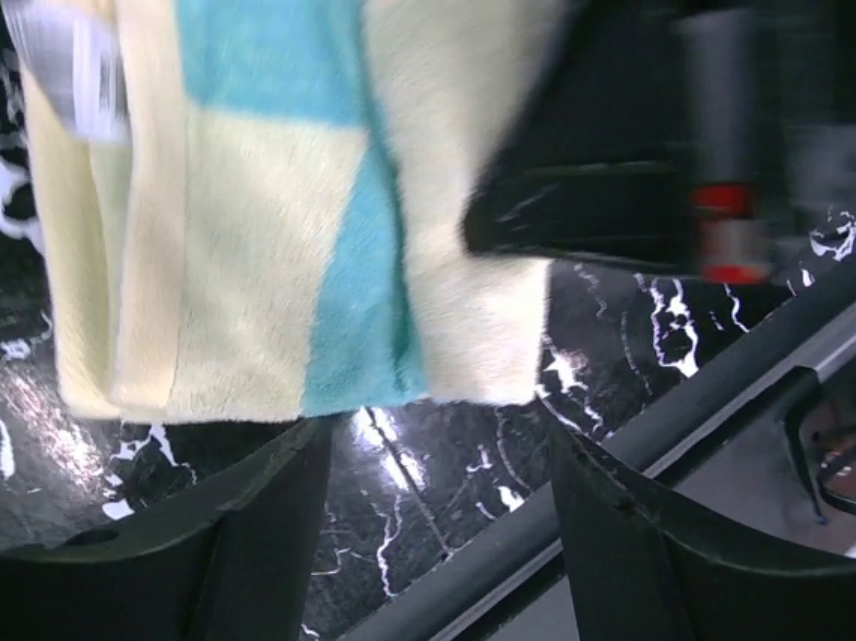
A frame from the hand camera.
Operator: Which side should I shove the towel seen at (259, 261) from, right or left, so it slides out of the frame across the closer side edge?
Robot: right
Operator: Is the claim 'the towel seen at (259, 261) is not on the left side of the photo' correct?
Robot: no
